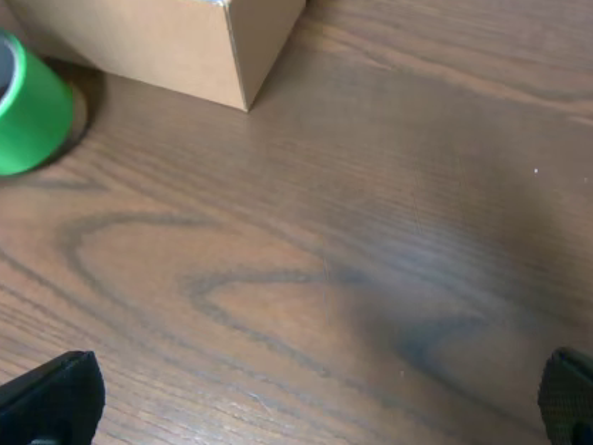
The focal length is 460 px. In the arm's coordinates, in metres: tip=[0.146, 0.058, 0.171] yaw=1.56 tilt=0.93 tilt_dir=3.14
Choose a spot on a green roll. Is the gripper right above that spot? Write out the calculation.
Green roll: at (12, 110)
Spot straight below the gripper: (320, 437)
Gap right in the picture ~ -0.191 m
Gap up in the picture ~ 0.175 m
Picture right, in the arm's axes = (cos(yaw), sin(yaw)) = (cos(1.56), sin(1.56)) = (0.011, 1.000)
Picture up, in the arm's axes = (-sin(yaw), cos(yaw)) = (-1.000, 0.011)
Move = gap right * picture right + gap up * picture up = -0.191 * (0.011, 1.000) + 0.175 * (-1.000, 0.011) = (-0.177, -0.189) m
New position = tip + move = (0.146, 0.058) + (-0.177, -0.189) = (-0.031, -0.131) m
Distance to move = sqrt((-0.177)**2 + (-0.189)**2) = 0.259 m
Lined up (within 0.02 m)? 0.259 >= 0.02, so no
